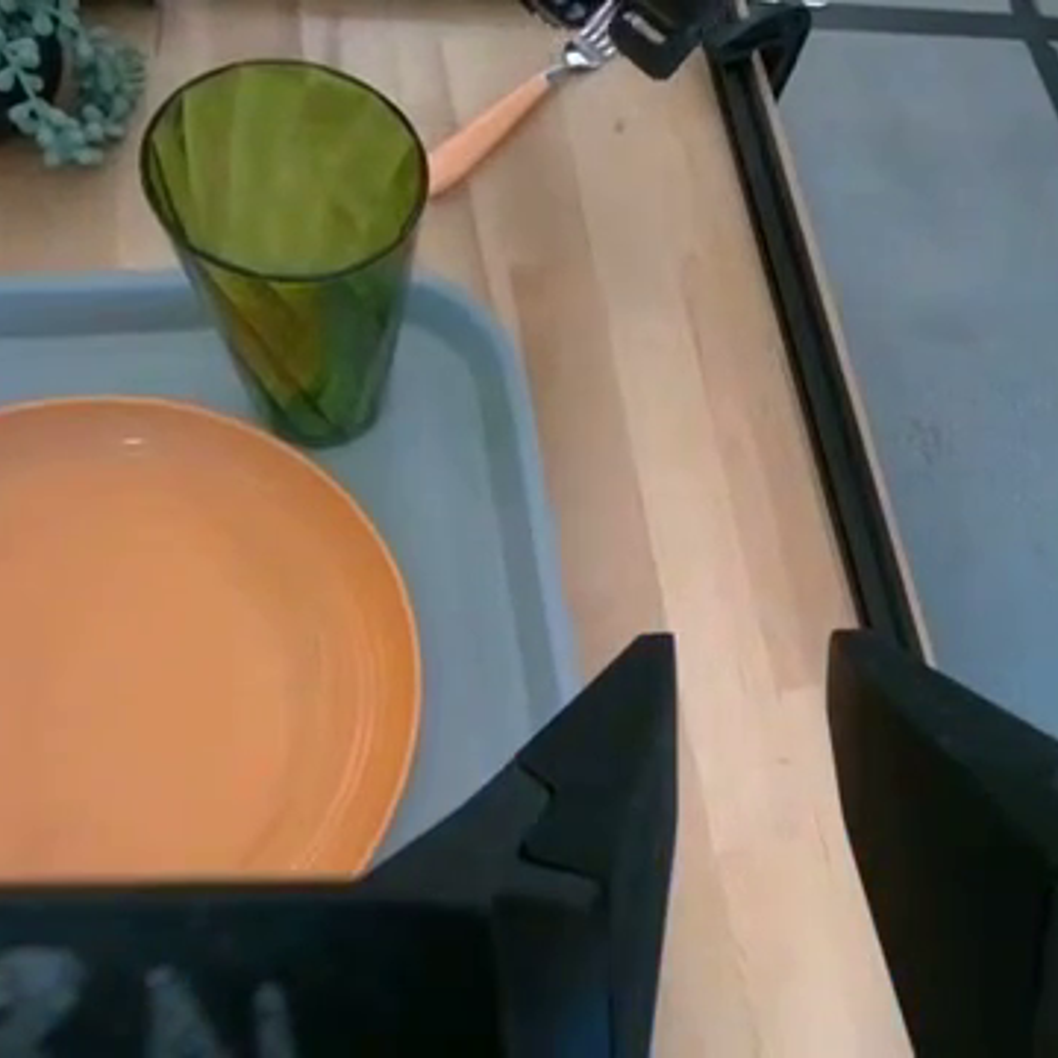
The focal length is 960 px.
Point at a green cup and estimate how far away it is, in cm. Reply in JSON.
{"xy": [280, 151], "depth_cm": 34.8}
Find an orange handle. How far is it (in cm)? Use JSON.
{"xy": [474, 142], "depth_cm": 53.0}
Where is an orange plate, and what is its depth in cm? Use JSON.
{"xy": [72, 648], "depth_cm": 38.3}
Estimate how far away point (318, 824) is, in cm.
37.4
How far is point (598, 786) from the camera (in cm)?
7.0
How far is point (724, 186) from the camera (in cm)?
56.4
